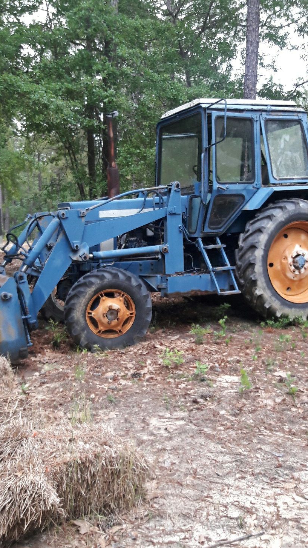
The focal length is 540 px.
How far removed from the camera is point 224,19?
1768 centimetres

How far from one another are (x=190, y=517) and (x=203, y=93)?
40.3 ft

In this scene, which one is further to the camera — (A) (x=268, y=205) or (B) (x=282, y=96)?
(B) (x=282, y=96)

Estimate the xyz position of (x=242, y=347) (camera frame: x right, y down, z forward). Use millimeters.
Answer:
(992, 821, 5974)

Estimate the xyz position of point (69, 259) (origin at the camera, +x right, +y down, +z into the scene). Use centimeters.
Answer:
(-96, -16, 614)

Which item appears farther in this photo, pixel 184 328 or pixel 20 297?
pixel 184 328

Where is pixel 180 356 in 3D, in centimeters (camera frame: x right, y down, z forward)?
(28, 87, 561)

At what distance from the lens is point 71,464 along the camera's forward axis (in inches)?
114

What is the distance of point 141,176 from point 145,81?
2199 mm

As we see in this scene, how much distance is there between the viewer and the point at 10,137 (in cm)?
1408

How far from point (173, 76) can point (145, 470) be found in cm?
1433

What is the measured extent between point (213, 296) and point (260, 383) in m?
3.40

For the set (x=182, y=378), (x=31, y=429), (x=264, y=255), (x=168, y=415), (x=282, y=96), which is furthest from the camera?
(x=282, y=96)

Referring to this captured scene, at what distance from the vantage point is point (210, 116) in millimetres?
6680

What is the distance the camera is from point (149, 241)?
7.37 meters

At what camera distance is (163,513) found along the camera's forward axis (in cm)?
294

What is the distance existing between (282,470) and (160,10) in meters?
17.4

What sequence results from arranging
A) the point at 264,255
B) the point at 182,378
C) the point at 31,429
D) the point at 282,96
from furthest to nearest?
the point at 282,96
the point at 264,255
the point at 182,378
the point at 31,429

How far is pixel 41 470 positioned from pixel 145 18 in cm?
1656

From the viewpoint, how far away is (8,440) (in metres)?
3.06

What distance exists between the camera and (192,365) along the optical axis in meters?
5.42

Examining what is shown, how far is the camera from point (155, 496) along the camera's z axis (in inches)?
122

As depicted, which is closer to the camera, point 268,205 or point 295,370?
point 295,370
